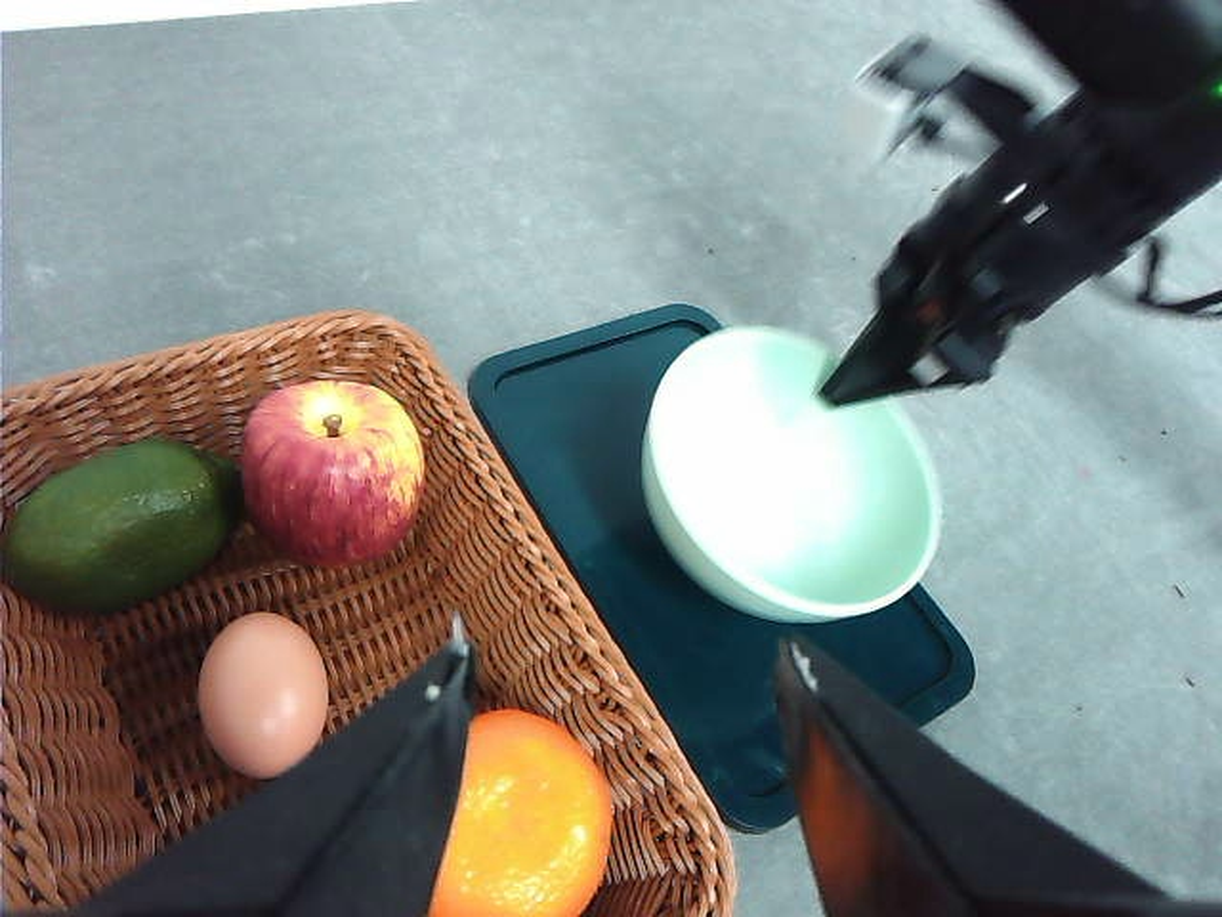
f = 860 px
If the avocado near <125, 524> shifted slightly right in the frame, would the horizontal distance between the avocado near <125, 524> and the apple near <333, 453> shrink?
Yes

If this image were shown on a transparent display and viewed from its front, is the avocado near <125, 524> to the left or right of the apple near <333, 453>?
Left

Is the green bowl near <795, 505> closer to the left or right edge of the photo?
Right

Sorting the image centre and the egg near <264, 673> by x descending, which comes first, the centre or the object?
The centre

